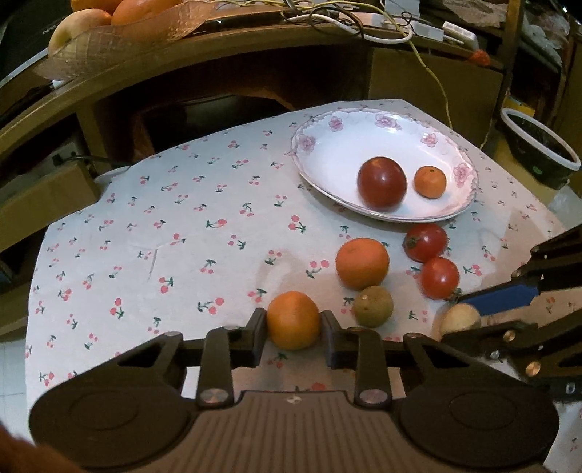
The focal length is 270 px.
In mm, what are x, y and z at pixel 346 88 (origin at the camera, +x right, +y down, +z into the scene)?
(94, -287, 406)

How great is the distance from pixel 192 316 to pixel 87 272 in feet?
0.394

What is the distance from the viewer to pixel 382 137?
0.923 ft

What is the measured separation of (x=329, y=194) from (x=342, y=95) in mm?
340

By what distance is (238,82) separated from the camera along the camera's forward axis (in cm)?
33.5

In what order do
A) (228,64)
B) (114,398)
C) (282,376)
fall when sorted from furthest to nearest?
(228,64)
(282,376)
(114,398)

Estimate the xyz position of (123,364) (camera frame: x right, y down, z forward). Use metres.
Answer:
(-0.053, 0.035, 0.068)

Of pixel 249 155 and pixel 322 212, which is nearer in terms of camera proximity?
pixel 322 212

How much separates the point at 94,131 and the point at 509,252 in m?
0.463

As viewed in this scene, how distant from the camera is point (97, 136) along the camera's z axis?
24.2cm

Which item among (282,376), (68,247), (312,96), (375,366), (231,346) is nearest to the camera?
(375,366)

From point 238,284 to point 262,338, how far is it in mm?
63

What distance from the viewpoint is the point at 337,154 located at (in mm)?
264

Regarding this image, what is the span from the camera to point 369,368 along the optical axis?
74 mm

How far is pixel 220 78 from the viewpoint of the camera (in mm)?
337

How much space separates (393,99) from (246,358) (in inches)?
17.73

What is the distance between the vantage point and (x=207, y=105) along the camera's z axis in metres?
0.353

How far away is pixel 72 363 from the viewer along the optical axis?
139 mm

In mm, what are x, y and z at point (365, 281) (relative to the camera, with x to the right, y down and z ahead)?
(46, 19, 167)

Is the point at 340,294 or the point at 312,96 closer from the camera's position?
the point at 340,294

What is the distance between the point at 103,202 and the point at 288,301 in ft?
0.819

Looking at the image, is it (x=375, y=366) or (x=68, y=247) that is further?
(x=68, y=247)

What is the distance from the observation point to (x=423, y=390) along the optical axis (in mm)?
56
